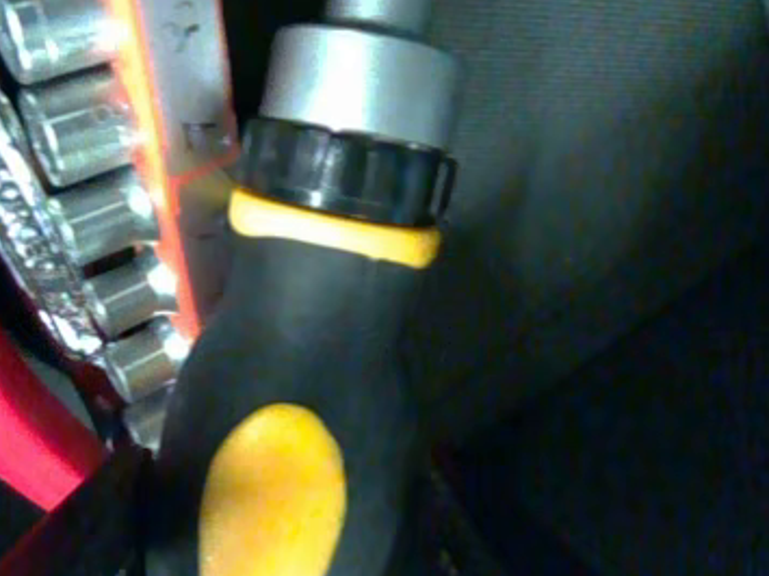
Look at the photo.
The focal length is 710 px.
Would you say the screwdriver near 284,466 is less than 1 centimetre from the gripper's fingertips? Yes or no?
no
